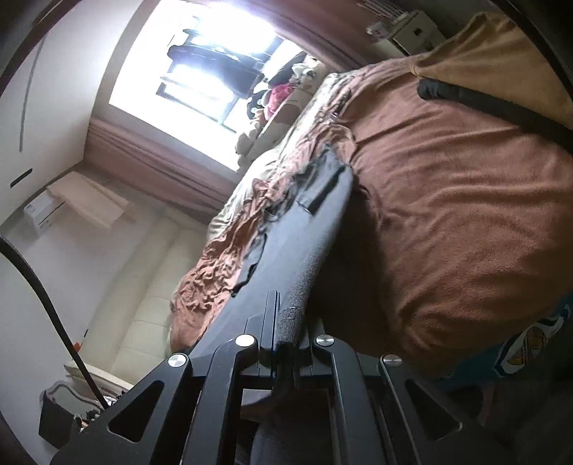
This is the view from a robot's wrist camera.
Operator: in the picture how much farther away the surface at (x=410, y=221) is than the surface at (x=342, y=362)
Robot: 0.15 m.
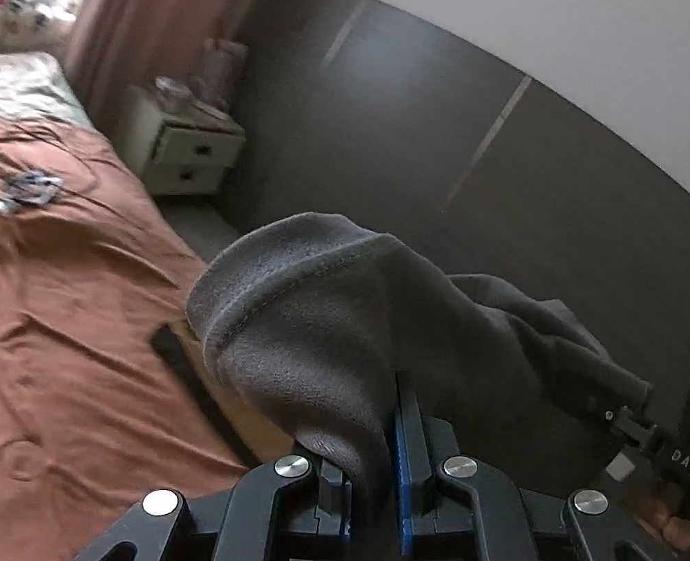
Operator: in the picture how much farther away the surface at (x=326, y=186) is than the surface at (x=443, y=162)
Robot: 0.22 m.
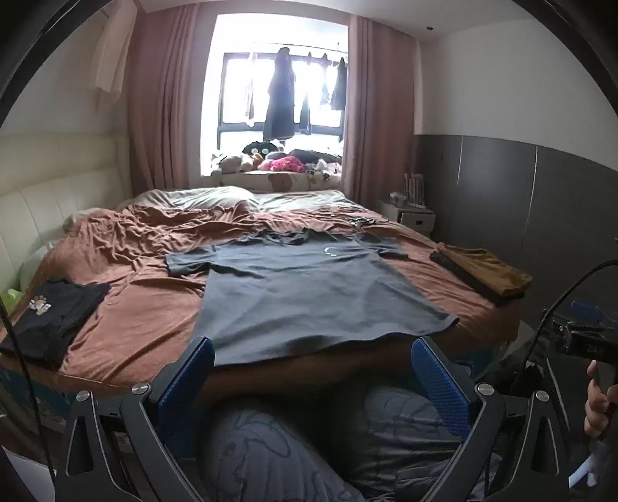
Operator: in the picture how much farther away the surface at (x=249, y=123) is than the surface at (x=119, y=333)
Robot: 1.74 m.
